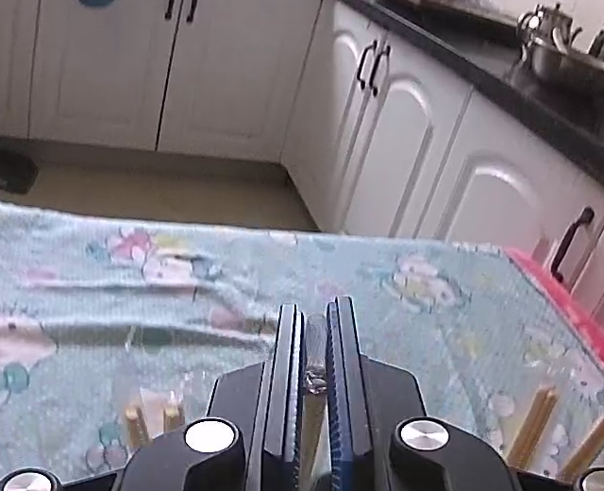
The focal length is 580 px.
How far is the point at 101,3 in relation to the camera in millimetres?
1422

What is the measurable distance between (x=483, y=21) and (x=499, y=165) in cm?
54.9

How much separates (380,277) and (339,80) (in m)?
1.02

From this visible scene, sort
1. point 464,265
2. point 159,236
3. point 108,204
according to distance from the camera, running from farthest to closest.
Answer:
point 108,204 → point 464,265 → point 159,236

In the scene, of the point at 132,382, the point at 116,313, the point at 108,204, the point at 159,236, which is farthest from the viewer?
the point at 108,204

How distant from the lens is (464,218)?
1006mm

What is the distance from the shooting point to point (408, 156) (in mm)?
1195

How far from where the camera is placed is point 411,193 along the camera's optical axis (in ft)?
3.87

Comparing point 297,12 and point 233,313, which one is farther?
point 297,12

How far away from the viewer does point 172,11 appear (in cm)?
152.3

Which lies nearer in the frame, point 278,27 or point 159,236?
point 159,236

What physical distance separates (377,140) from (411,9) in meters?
0.32

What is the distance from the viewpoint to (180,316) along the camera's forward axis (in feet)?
1.58

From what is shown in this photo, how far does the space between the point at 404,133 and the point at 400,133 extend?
12 millimetres

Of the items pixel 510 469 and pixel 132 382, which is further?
pixel 132 382

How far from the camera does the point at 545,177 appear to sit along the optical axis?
2.687ft

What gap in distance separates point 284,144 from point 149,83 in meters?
0.49

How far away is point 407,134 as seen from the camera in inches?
47.45

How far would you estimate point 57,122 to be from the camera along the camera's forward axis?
1.63m

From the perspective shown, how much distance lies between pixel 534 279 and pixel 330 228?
2.957ft

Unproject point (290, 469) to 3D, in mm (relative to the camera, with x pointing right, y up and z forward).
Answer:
(-2, -31, 76)

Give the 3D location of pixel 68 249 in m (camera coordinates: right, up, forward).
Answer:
(-0.219, -0.007, 0.517)

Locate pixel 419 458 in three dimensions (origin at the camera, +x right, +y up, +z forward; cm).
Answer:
(1.6, -2.9, 7.5)
